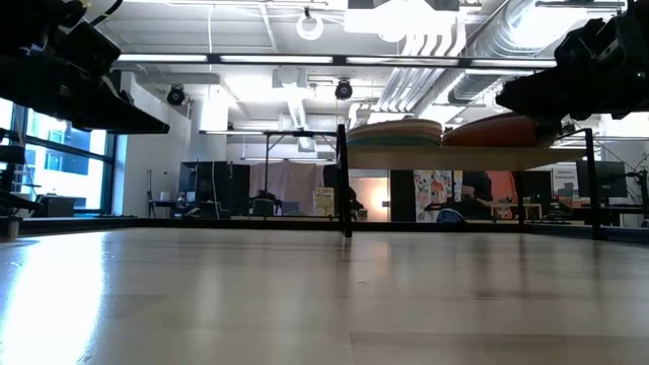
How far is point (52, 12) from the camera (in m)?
0.387
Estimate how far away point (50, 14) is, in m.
0.385
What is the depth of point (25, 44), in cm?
37.9
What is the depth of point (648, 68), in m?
0.375
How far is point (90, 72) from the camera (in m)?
0.407
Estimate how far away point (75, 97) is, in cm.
35.1
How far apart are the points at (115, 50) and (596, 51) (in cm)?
58.5
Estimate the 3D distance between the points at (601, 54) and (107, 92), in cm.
53.5
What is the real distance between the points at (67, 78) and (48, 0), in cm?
9.6
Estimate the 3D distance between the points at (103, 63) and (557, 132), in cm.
59.7
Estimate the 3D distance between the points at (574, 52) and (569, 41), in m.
0.062
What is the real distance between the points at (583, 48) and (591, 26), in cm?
2.4
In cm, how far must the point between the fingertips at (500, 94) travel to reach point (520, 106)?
3.2
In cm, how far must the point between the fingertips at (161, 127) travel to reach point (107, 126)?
5.8
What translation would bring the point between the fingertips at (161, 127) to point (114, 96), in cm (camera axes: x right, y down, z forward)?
-3.4, -2.7, -4.1
